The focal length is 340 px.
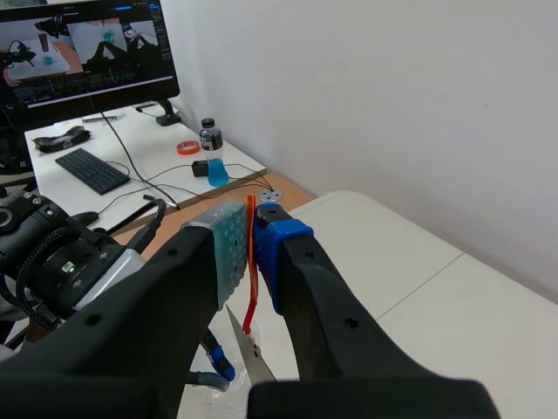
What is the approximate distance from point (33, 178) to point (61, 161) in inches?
61.00

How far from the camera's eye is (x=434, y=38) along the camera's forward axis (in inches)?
23.12

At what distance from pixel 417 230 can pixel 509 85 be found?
0.27m

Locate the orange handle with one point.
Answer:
(251, 263)

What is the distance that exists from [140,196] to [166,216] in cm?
15.3

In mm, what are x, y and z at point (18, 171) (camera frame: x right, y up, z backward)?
(-1828, 249, -2321)

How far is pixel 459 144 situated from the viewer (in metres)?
0.63

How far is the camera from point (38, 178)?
1270 millimetres

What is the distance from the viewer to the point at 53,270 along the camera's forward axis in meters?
0.25

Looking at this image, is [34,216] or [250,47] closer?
[34,216]

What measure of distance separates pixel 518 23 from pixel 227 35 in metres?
0.87

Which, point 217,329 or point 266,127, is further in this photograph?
point 266,127

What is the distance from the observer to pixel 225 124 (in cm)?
141.1

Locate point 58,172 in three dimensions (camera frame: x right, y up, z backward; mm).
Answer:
(-867, 136, -1301)

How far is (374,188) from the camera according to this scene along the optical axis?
86.2 cm

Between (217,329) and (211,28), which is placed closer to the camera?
(217,329)

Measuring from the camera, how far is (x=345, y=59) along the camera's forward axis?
30.14 inches

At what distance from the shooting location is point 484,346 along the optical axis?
425mm
